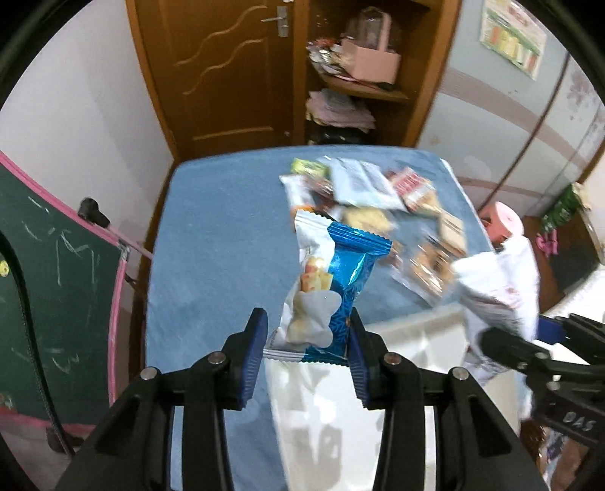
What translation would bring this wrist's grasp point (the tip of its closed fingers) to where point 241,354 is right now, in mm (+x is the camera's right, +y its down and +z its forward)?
(-22, 3, -49)

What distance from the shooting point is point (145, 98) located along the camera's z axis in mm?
875

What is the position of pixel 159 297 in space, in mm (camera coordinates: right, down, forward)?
(-233, 68, 327)

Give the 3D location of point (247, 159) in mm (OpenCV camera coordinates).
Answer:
(-120, -217, 476)

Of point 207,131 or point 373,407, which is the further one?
point 207,131

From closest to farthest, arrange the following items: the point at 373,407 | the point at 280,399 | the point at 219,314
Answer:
the point at 373,407 → the point at 280,399 → the point at 219,314

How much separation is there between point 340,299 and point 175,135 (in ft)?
5.423

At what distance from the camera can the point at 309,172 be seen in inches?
17.20

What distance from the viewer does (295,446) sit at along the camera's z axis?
0.231 meters

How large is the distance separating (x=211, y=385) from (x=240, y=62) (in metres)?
1.409

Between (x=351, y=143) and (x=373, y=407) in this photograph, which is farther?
(x=351, y=143)

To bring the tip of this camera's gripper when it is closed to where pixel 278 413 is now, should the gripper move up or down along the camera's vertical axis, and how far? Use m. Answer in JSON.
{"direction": "down", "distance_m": 0.126}

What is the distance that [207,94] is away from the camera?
104.2cm

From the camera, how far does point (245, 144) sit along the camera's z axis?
1.420 meters

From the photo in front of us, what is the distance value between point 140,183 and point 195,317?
1.106m

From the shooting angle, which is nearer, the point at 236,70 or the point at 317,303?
the point at 317,303

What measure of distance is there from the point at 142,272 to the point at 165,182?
2.085ft

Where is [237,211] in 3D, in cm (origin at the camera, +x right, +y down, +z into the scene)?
(-11.5, -8.1, 40.7)

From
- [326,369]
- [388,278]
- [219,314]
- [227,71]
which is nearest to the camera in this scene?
[326,369]

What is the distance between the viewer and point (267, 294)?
13.28 inches

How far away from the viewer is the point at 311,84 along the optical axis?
3.464 feet

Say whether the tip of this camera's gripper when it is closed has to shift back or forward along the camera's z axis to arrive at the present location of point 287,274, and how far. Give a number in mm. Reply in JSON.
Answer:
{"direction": "forward", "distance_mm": 222}

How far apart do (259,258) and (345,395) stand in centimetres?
24.2

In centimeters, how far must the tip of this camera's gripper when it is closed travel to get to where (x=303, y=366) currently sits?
19.5

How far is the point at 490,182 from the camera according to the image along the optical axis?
974 mm

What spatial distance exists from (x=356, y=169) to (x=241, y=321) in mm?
336

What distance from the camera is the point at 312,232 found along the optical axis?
11.4 cm
